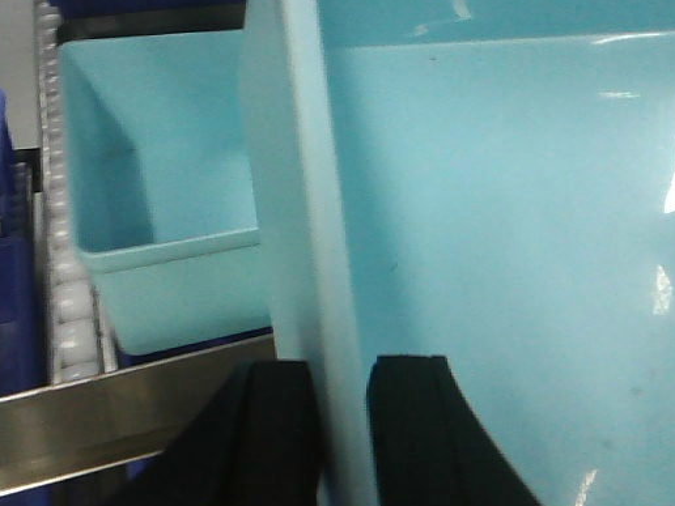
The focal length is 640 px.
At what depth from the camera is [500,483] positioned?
3.21 inches

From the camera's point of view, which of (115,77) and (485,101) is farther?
(115,77)

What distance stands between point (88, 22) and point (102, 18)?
0.050 feet

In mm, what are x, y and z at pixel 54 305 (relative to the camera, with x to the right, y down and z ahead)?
(-231, 42, 530)

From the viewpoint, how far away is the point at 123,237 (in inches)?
20.42

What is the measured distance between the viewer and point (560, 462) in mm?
192

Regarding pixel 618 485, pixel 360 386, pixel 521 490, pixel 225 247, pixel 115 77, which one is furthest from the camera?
pixel 115 77

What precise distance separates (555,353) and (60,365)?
1.341 ft

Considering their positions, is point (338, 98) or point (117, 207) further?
point (117, 207)

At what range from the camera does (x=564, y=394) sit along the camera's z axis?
0.200 meters

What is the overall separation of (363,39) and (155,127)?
0.384 metres

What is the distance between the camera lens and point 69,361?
499mm

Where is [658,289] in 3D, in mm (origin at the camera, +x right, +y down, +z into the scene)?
(107, 12, 219)

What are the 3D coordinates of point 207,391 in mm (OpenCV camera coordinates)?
(-86, 91, 431)

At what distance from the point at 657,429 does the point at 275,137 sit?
0.146 metres

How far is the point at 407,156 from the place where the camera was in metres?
0.223

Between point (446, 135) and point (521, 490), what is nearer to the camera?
point (521, 490)

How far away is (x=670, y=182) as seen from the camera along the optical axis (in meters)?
0.228

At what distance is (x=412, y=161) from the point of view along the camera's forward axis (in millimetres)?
222

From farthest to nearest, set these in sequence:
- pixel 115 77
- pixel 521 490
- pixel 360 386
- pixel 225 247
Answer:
pixel 115 77
pixel 225 247
pixel 360 386
pixel 521 490

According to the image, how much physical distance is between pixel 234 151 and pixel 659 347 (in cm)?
44.4

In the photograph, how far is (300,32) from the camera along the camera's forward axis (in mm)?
117

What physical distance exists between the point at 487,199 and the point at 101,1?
57.7cm
